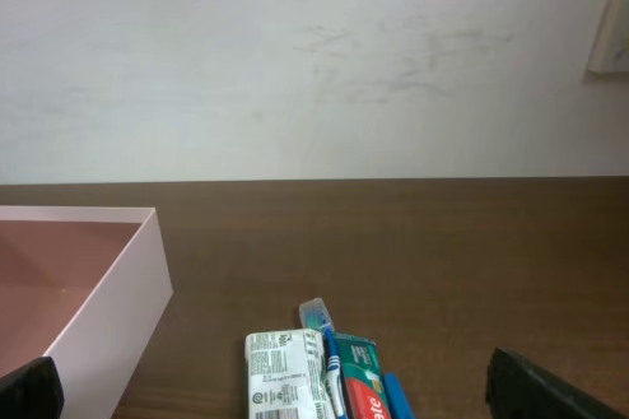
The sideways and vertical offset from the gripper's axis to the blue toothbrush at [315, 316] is 0.046 m right and 0.140 m down.
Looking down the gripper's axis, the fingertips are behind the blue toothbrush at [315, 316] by 0.212 m.
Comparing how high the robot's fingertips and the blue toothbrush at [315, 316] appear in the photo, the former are lower.
